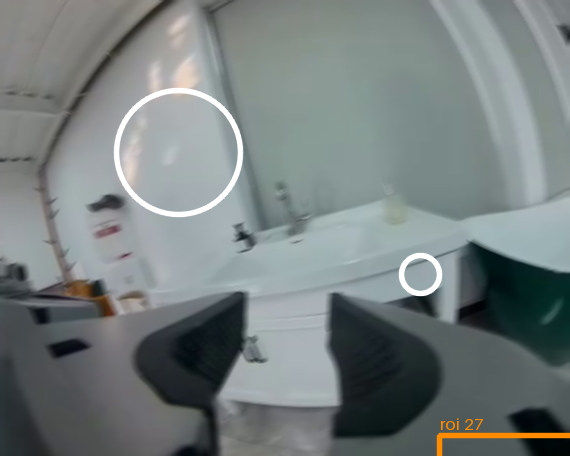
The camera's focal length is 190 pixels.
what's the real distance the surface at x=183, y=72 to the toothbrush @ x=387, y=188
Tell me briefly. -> Around 1.364 m.
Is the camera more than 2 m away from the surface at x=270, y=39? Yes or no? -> no
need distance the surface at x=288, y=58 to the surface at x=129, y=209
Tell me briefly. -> The distance is about 1.601 m.
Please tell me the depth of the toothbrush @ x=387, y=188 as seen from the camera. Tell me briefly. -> I'd say 0.671 m.
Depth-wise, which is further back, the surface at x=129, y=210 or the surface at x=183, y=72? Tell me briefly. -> The surface at x=129, y=210 is further.
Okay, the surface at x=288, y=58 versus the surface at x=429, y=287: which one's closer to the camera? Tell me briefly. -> It's the surface at x=429, y=287.
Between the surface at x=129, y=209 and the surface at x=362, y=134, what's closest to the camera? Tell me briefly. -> The surface at x=362, y=134 is nearer.
